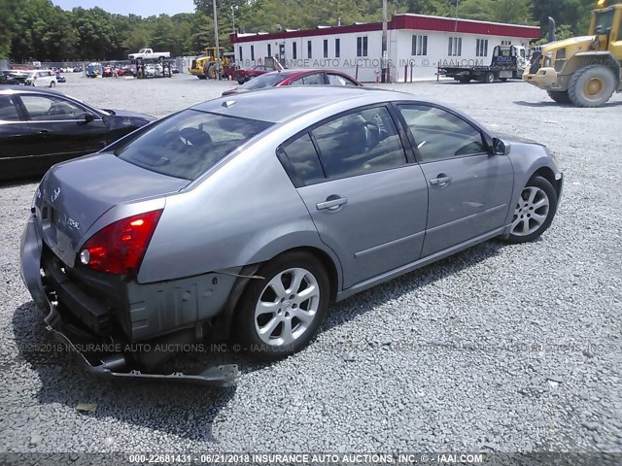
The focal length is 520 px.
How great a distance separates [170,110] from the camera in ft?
61.1

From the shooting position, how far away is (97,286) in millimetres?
2662

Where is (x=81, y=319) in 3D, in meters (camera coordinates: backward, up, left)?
(-2.88, -0.48, 1.27)

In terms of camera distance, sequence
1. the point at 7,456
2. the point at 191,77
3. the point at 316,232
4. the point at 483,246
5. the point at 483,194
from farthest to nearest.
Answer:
1. the point at 191,77
2. the point at 483,246
3. the point at 483,194
4. the point at 316,232
5. the point at 7,456

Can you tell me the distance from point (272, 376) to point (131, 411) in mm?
799

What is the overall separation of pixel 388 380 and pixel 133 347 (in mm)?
1442

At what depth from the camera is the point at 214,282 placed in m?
2.76

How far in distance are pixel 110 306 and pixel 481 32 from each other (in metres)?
47.8

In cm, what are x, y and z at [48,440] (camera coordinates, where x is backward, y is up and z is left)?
(-257, -102, 130)

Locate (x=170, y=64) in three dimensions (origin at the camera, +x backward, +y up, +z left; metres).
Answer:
(-58.16, 18.83, 15.68)

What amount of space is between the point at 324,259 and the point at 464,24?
44799mm

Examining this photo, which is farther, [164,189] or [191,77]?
[191,77]

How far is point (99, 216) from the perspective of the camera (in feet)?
8.72

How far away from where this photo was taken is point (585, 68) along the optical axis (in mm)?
17172

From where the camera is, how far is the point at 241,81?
1361 inches

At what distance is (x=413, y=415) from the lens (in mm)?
2758

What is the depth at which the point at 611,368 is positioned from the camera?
3.16m

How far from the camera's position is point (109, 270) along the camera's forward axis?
2584 millimetres

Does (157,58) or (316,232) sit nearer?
(316,232)

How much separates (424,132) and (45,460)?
3260 mm

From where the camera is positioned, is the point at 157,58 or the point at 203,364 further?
the point at 157,58

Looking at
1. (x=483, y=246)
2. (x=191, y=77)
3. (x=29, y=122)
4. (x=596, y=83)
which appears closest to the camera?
(x=483, y=246)

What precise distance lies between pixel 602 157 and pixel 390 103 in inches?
280
